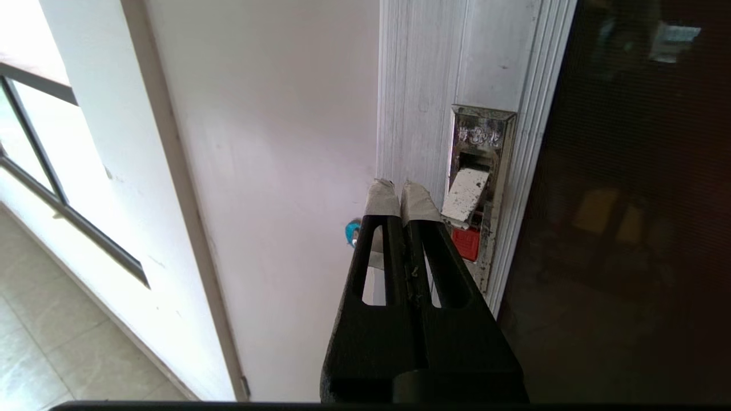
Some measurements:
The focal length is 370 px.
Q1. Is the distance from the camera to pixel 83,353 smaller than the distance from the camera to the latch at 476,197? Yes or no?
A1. no

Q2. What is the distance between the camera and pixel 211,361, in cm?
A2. 122.3

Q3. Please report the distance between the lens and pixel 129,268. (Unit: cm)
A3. 151.4

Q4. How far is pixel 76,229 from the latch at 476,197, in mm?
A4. 2147

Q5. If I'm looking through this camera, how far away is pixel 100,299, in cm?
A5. 201.1

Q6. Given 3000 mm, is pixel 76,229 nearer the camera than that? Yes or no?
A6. yes

